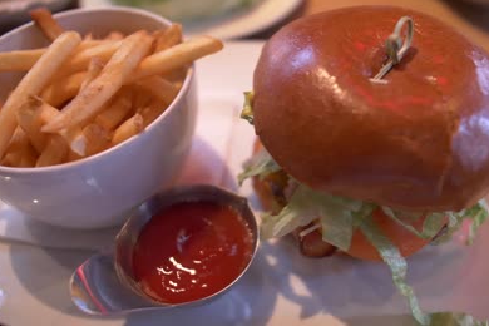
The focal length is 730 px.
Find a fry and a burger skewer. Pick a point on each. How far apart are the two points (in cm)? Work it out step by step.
Fry: pixel (24, 92), depth ≈ 32.5 cm
Burger skewer: pixel (396, 47), depth ≈ 29.9 cm
Gap in the image plane ≈ 16.2 cm
Depth gap = 32.5 - 29.9 = 2.6 cm
Total distance = √(gap in the image plane² + depth gap²) = √(16.2² + 2.6²) = 16.4 cm
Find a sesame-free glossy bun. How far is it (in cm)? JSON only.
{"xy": [389, 119], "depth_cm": 29.2}
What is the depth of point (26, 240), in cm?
36.6
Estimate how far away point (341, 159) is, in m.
0.302
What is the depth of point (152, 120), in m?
0.348
